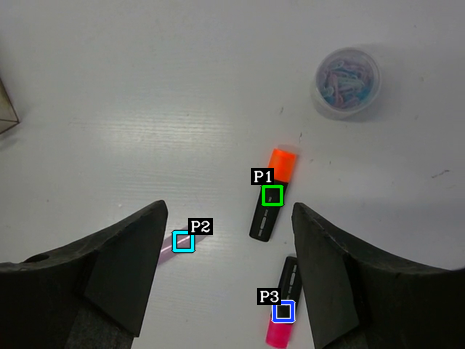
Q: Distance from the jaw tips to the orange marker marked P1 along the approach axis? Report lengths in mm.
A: It's 102 millimetres.
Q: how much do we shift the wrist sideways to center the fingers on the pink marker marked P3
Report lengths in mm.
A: Should be 57 millimetres to the right.
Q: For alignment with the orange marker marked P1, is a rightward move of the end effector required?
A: yes
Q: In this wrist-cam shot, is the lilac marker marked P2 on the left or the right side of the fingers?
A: Left, judging by the image.
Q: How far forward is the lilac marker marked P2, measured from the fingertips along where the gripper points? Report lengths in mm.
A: Still 79 millimetres.
